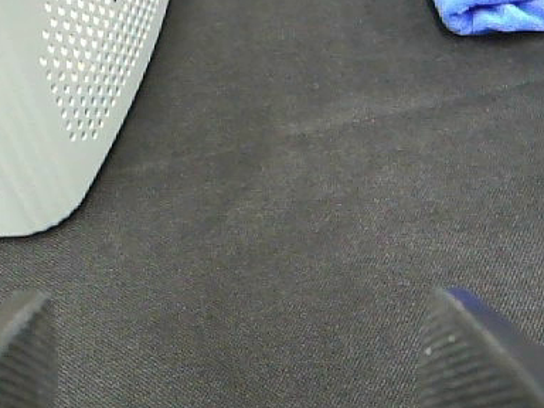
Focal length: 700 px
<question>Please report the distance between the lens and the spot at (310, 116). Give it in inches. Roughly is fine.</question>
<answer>The depth is 19 in.</answer>
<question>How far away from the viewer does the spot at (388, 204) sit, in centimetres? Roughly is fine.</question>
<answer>It's 44 cm away.</answer>
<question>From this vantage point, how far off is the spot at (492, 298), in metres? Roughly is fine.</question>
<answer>I'd say 0.40 m.</answer>
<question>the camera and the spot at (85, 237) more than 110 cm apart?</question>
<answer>No</answer>
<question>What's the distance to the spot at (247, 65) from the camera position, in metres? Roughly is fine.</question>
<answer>Its depth is about 0.53 m.</answer>
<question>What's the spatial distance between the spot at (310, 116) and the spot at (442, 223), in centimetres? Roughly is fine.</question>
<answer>About 12 cm, straight-line.</answer>
